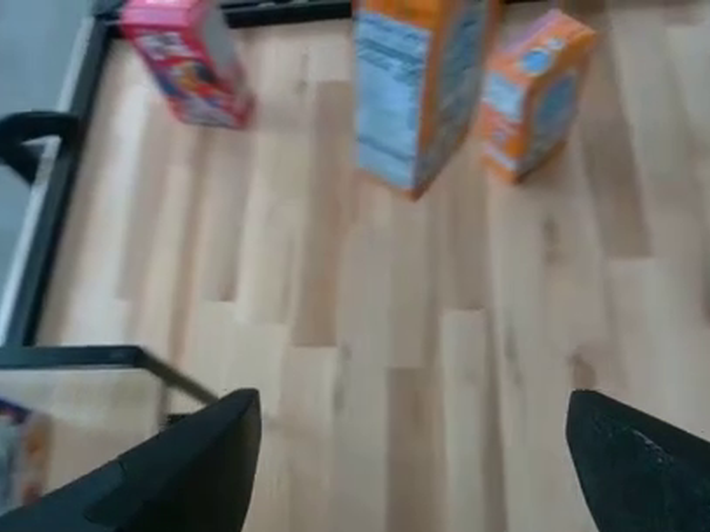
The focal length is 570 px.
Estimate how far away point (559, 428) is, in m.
0.428
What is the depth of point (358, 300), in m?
0.487
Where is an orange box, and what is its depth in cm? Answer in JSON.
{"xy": [423, 37], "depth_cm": 23.6}
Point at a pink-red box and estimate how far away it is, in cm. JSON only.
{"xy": [175, 28], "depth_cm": 47.0}
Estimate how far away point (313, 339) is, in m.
0.479
